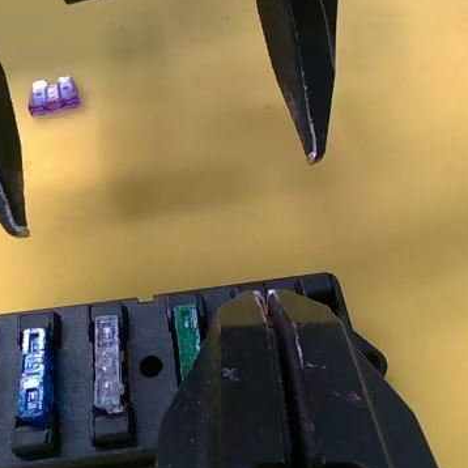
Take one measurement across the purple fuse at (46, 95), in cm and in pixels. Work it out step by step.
True span: about 1.7 cm
Edge pixels: (28, 99), (77, 91)
Span in the image = sqrt((77 - 28)^2 + (99 - 91)^2) = 50 px
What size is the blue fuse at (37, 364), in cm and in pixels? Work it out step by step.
True span: about 2.0 cm
Edge pixels: (34, 425), (39, 328)
Span in the image = sqrt((39 - 34)^2 + (425 - 328)^2) = 97 px
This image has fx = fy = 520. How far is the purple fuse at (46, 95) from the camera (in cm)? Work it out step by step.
Depth = focal length * true span / span in the image = 520 * 1.7 / 50 = 17.7 cm
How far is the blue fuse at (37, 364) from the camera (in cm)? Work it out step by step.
Depth = focal length * true span / span in the image = 520 * 2.0 / 97 = 10.7 cm
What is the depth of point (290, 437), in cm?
6.5
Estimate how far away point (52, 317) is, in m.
0.112
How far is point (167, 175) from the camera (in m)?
0.166
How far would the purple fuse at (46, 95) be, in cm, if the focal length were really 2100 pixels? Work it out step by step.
Depth = focal length * true span / span in the image = 2100 * 1.7 / 50 = 71.4 cm
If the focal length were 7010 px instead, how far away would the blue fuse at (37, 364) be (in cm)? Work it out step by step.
Depth = focal length * true span / span in the image = 7010 * 2.0 / 97 = 144.5 cm
